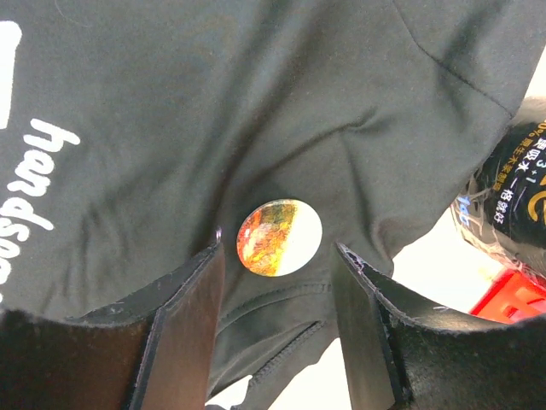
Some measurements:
Prompt: Which is closer to the gripper's fingertips, the brooch near (279, 237) or the cloth near (256, 111)?
Response: brooch

Prompt: I need to center on the dark printed package near (512, 197). Shift left or right?
Response: right

Prompt: How far away from the viewer does the dark printed package near (512, 197) sit (cm)?
Response: 15.8

